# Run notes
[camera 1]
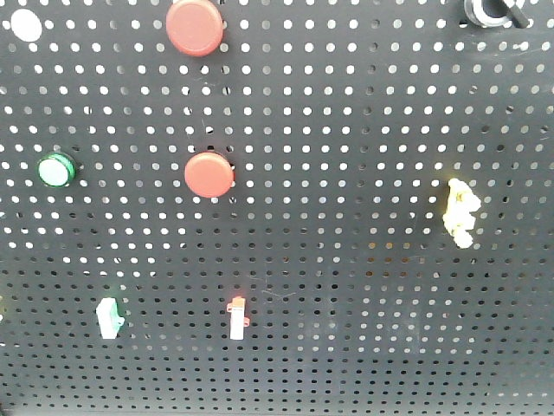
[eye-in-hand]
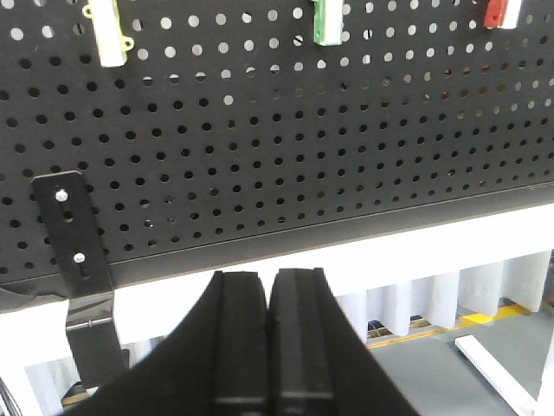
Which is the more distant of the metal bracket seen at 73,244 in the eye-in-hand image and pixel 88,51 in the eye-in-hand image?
metal bracket seen at 73,244 in the eye-in-hand image
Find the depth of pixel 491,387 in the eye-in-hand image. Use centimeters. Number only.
119.2
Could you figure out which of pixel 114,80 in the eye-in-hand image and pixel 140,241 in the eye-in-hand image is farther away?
pixel 140,241 in the eye-in-hand image
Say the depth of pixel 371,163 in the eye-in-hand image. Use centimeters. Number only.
32.1
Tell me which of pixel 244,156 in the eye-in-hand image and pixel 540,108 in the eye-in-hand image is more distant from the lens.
pixel 540,108 in the eye-in-hand image
